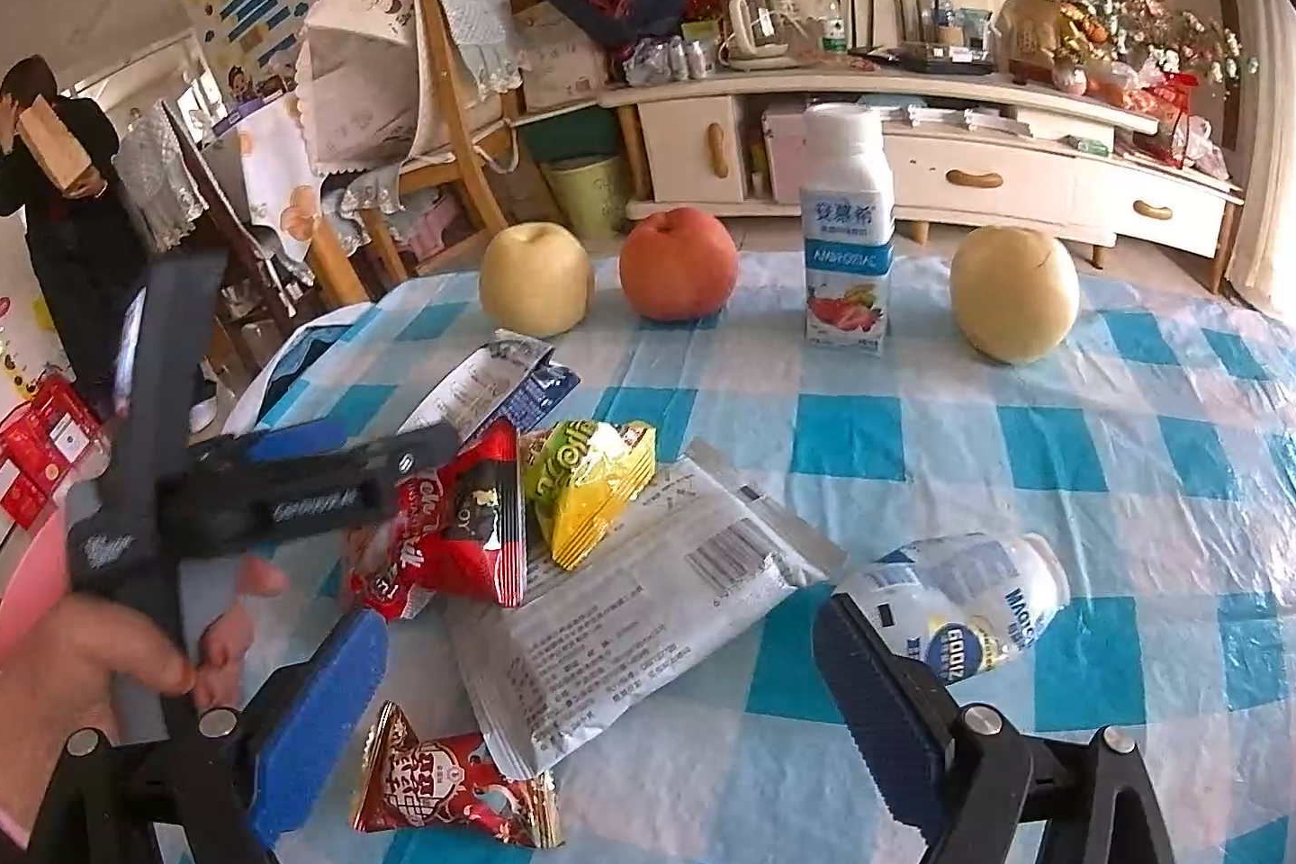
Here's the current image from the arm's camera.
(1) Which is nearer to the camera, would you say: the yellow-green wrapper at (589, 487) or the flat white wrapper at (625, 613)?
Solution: The flat white wrapper.
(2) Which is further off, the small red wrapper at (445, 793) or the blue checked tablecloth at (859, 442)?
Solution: The blue checked tablecloth.
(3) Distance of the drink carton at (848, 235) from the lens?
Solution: 24.1 centimetres.
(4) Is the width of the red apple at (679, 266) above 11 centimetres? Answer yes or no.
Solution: No.
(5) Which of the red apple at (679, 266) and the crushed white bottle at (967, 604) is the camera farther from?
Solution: The red apple.
